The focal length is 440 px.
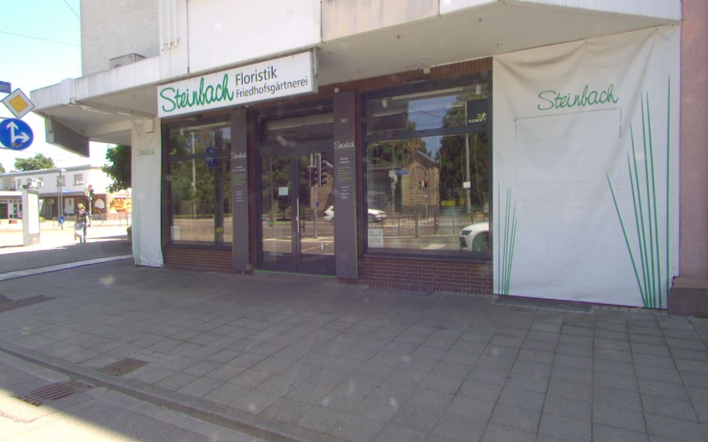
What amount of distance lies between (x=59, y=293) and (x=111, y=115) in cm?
396

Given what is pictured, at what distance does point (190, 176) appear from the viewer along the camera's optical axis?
1024 cm

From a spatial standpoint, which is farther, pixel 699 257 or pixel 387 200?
pixel 387 200

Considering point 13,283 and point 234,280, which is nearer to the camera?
point 234,280

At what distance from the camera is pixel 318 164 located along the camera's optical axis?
49.9ft

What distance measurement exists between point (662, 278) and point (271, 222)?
6.00m

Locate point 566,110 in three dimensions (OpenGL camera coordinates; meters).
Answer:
(2.76, 1.39, -5.94)

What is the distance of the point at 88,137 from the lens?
479 inches

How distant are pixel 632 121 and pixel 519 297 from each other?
2.53 meters

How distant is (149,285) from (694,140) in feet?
27.1

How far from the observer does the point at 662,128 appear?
549 centimetres

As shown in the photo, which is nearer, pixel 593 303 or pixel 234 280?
pixel 593 303

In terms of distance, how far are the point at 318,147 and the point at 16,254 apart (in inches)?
489

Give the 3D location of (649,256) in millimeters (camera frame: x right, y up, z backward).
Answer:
(3560, -409, -5593)

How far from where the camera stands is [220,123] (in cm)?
910

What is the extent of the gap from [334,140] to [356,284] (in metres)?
2.36

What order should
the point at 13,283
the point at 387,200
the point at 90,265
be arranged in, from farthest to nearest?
the point at 90,265, the point at 13,283, the point at 387,200

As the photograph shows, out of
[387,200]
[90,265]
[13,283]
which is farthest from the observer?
[90,265]

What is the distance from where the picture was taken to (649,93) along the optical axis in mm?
5527

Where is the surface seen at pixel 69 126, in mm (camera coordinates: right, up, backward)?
(-6983, 2212, -10468)

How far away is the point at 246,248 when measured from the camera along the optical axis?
27.5 feet

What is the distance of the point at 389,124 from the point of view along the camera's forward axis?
9.81 m

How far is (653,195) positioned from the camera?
5552mm
